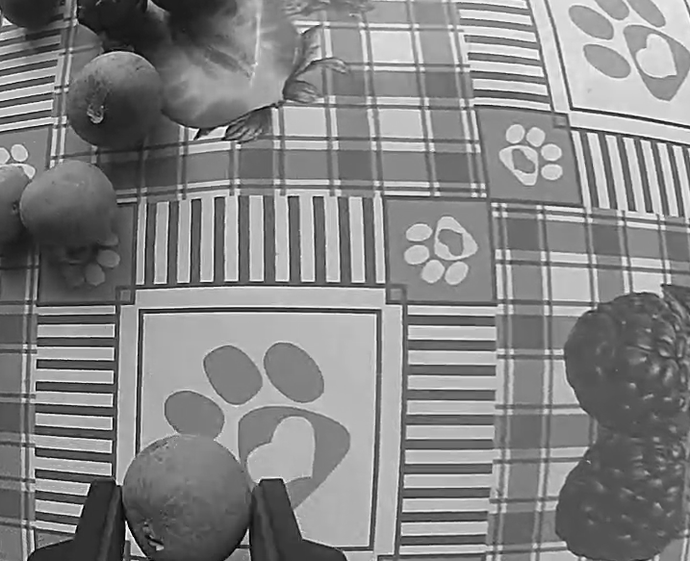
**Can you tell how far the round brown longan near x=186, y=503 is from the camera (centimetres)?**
about 10.0 centimeters

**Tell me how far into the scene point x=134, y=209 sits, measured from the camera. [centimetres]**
about 15.8 centimeters

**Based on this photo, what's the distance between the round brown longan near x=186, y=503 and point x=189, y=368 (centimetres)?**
about 5.4 centimeters

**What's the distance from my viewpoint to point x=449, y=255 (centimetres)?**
about 15.9 centimeters

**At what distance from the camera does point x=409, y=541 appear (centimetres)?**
about 14.6 centimeters

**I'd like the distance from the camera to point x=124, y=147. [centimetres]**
about 16.1 centimeters

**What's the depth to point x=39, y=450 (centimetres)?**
about 14.5 centimeters

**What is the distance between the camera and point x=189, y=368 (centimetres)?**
about 15.0 centimeters

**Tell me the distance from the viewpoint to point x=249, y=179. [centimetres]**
about 15.8 centimeters

